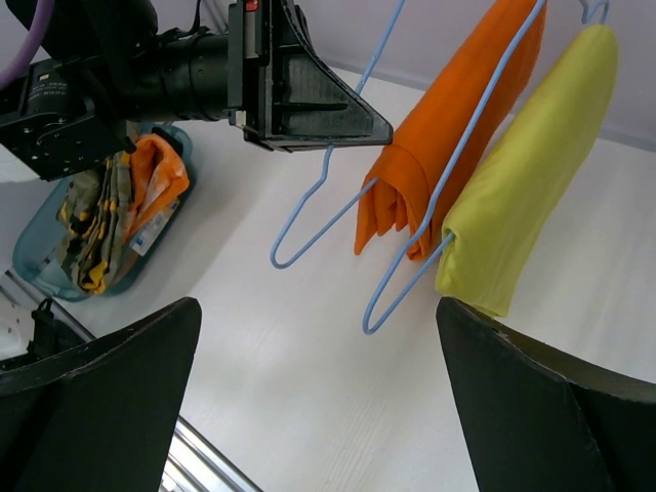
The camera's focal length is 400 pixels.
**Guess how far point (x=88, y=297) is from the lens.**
The estimated depth of point (x=88, y=297) from the camera is 73.8 centimeters.

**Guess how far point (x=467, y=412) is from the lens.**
The estimated depth of point (x=467, y=412) from the camera is 12.0 centimeters.

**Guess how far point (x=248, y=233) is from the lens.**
The estimated depth of point (x=248, y=233) from the camera is 71.3 centimeters.

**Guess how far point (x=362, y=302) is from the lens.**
The estimated depth of point (x=362, y=302) from the camera is 60.4 centimeters.

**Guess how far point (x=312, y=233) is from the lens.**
The estimated depth of point (x=312, y=233) from the camera is 68.0 centimeters.

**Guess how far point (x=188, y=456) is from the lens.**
The estimated depth of point (x=188, y=456) from the camera is 56.5 centimeters.

